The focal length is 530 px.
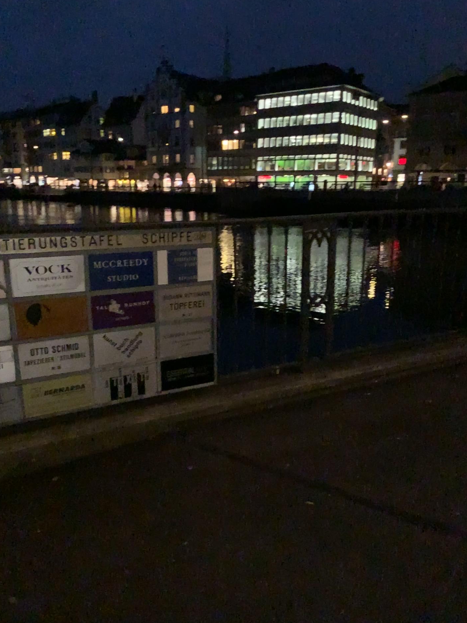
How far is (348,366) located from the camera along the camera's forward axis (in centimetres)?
357

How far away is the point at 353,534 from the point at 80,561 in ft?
3.36

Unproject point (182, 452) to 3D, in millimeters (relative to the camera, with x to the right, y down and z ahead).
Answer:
(-258, 713, 2656)

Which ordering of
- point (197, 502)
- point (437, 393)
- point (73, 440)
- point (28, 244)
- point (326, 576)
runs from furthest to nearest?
1. point (437, 393)
2. point (73, 440)
3. point (28, 244)
4. point (197, 502)
5. point (326, 576)

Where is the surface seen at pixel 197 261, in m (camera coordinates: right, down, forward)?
(-0.20, -0.27, 2.84)

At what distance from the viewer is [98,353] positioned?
269 centimetres

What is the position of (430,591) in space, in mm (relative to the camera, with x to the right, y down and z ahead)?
(649, 924, 1741)

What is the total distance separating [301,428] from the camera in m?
2.90

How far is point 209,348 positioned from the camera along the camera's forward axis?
2.99 metres

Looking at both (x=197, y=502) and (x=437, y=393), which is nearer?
(x=197, y=502)

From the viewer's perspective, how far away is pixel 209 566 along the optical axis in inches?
74.1

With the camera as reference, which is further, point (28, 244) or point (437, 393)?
point (437, 393)

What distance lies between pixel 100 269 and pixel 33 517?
1.16 m

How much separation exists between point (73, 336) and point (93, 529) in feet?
3.07

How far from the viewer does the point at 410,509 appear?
2161mm

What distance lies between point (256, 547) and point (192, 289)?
1380 mm

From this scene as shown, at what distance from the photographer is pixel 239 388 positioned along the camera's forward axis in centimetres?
320

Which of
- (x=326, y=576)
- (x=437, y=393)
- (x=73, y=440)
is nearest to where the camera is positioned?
(x=326, y=576)

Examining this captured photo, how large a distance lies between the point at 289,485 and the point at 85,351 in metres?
1.19

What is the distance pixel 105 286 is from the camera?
2640 mm

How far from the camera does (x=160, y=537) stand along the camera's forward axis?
204cm

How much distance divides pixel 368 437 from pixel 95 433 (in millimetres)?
1423
